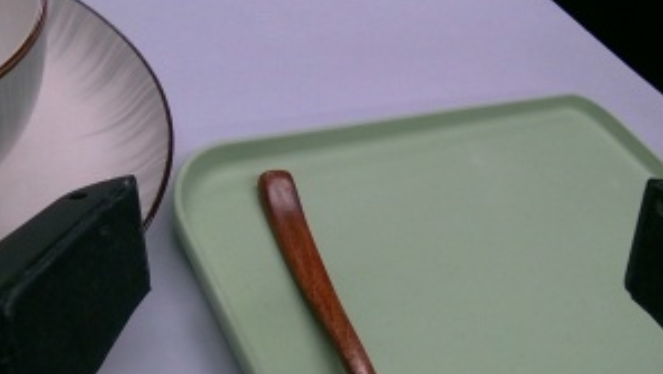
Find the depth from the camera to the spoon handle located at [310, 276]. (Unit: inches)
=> Estimated at 7.3 inches.
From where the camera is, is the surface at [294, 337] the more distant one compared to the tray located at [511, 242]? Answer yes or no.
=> no
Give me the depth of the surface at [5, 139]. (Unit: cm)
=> Estimated at 12.2 centimeters.
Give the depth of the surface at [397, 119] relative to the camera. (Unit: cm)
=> 27.0 centimeters or so.
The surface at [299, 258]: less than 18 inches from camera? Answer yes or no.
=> yes
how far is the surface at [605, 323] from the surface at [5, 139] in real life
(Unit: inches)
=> Best guess: 10.5 inches.
